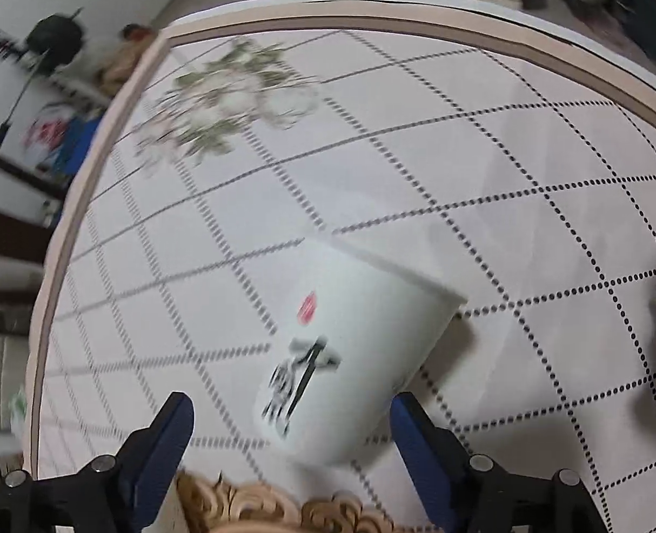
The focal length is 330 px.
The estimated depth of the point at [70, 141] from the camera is 123.8 centimeters.
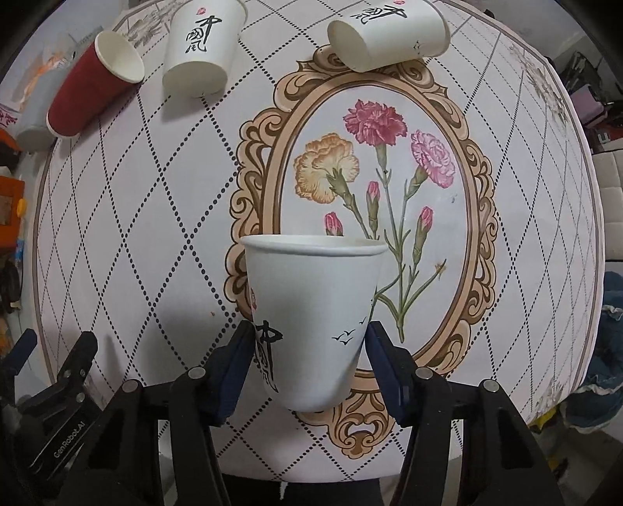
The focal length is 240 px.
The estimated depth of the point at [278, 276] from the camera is 8.1 centimeters.
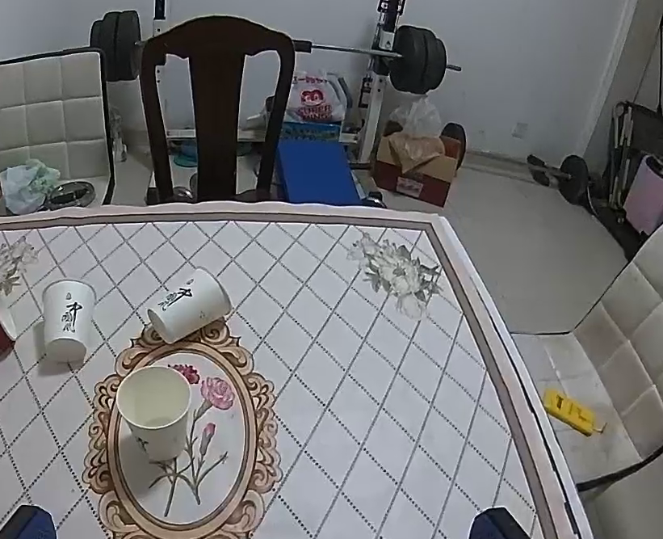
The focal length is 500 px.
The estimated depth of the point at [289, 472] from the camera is 50.3 centimeters.
